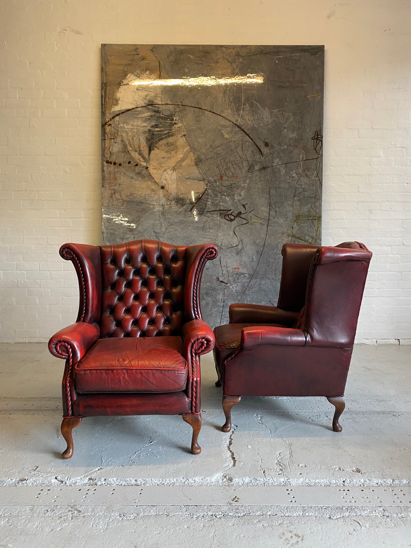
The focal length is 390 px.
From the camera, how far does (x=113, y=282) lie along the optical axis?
8.31 feet

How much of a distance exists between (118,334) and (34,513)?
109 centimetres

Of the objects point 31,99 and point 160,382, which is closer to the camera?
point 160,382

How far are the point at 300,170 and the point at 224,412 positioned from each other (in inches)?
96.3

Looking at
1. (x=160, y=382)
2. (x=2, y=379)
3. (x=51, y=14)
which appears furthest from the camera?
(x=51, y=14)

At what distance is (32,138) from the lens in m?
3.68

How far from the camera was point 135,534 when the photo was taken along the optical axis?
1410 mm

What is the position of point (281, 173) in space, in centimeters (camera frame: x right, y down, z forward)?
(72, -95, 368)

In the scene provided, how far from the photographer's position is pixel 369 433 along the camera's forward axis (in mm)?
2125

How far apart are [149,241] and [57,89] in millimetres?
2119

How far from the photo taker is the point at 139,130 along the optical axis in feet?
12.0

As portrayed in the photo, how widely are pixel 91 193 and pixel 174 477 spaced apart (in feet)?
9.10

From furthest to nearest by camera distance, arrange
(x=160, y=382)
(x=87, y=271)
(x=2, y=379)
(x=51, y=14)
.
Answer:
(x=51, y=14) > (x=2, y=379) > (x=87, y=271) > (x=160, y=382)

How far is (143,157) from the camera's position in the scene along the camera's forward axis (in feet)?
12.0

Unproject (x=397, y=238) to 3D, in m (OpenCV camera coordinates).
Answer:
(1.87, -0.35, 3.78)

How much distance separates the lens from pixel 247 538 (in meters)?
1.39

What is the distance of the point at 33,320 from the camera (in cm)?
381

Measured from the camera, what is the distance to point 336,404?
2.17 meters

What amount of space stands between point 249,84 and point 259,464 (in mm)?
3238

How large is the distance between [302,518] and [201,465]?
0.52 metres

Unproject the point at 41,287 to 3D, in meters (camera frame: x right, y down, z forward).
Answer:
(-1.60, 0.13, 3.79)

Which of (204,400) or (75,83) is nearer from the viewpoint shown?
(204,400)
